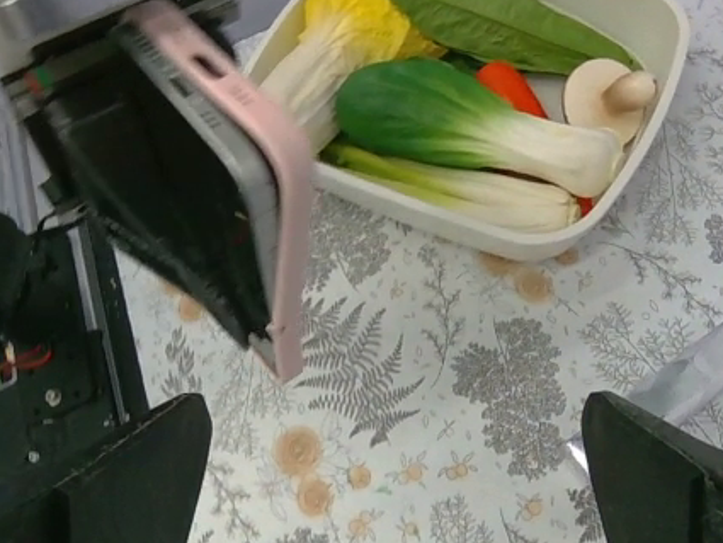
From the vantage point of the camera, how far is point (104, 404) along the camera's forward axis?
1.961ft

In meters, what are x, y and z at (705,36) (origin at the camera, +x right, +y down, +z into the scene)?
(0.327, -0.223, 0.631)

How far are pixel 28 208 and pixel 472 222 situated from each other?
49.0cm

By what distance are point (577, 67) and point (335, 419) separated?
1.254 ft

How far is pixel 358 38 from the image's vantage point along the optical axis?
1.986 ft

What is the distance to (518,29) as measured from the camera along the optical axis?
2.011 feet

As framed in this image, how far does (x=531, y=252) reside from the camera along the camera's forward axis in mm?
519

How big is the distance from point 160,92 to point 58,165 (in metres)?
0.093

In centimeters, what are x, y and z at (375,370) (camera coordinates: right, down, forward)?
(1.2, 8.3, 55.4)

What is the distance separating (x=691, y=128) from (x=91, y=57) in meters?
0.537

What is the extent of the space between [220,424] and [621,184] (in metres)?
0.376

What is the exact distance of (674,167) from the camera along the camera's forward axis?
0.575 m

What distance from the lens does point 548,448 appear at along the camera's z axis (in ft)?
1.615

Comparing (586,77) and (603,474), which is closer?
(603,474)

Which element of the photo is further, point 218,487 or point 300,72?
point 300,72

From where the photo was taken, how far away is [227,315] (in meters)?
0.273

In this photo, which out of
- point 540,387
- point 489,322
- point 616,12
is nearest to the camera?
point 540,387

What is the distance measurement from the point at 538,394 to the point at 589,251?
13.4 centimetres

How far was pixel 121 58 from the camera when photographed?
21.2 cm

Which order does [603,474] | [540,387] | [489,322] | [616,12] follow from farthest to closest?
[616,12] → [489,322] → [540,387] → [603,474]

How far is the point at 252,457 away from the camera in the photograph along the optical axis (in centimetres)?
54.5

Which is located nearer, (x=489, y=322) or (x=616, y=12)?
(x=489, y=322)

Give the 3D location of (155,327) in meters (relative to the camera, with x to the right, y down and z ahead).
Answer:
(-0.190, 0.053, 0.625)
